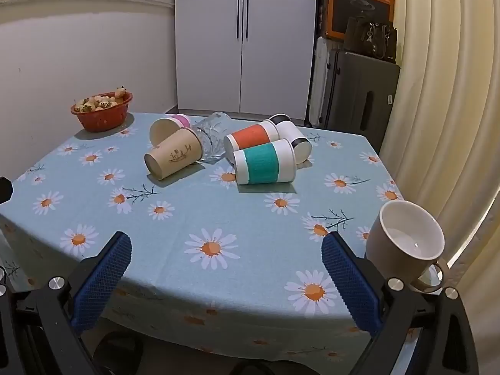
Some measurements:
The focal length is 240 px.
the brown paper cup at x=179, y=151 estimated length: 0.10 m
physical length of the teal-banded cup at x=266, y=163: 0.09 m
the beige mug at x=411, y=255 distance from lens: 0.17 m
width of the teal-banded cup at x=266, y=163 in scene: 0.06 m
width of the brown paper cup at x=179, y=151 in scene: 0.06 m
viewer distance to the teal-banded cup at x=266, y=163: 0.35 m
